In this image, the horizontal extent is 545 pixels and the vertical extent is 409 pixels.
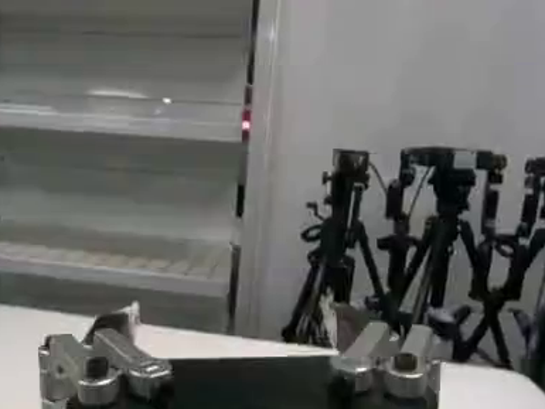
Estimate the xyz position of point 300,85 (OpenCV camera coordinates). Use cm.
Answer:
(8.9, -39.2, 158.3)

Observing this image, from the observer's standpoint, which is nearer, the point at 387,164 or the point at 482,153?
the point at 482,153

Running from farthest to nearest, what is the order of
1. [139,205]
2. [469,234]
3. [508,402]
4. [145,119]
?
[139,205] > [469,234] > [145,119] > [508,402]

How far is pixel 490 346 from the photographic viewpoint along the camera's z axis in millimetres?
1436

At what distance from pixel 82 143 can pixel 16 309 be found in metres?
0.924

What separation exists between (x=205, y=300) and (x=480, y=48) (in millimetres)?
1190

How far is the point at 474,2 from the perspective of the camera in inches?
61.73

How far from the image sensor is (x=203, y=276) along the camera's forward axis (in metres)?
1.112

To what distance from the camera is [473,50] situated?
158.6cm

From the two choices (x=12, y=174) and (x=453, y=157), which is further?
(x=12, y=174)

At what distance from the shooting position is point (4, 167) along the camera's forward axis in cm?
148.3

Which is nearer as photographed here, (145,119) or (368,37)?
(145,119)

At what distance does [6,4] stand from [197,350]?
124.2cm

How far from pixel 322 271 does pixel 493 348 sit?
2.121ft

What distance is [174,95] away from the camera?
1.472 m

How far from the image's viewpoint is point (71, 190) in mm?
1482

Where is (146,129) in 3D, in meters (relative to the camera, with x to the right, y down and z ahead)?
(-0.300, -0.177, 1.093)

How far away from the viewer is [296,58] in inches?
61.96

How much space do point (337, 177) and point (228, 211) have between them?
1.367 ft

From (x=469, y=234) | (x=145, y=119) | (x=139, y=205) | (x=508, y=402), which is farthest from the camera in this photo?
(x=139, y=205)

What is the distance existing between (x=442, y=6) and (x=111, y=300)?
1422 mm

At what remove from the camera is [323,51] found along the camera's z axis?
5.165ft

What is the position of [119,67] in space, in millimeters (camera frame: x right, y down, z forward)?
(-490, -439, 1468)
